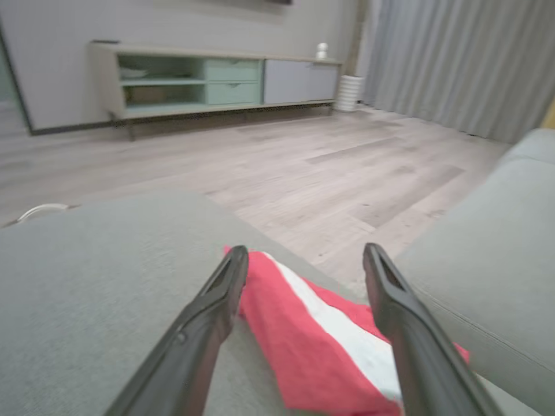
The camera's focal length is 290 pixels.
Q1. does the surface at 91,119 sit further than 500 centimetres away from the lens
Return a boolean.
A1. False

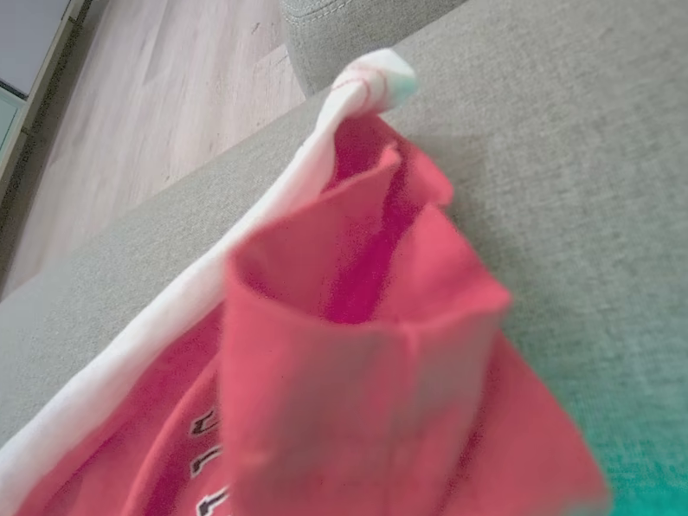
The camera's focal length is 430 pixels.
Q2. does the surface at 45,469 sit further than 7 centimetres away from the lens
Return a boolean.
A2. True

